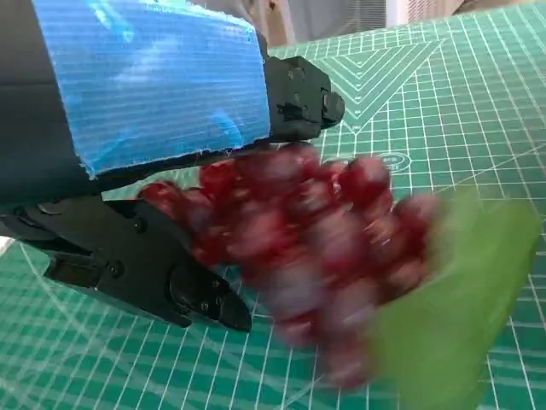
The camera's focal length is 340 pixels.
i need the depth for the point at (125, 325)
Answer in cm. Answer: 15 centimetres
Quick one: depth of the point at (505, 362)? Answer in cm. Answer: 10 centimetres
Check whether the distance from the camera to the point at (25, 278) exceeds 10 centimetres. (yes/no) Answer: yes
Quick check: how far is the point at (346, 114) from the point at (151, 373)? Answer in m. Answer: 0.18 metres
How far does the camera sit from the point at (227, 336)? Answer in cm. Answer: 13 centimetres
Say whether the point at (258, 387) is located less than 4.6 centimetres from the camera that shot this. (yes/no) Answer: no
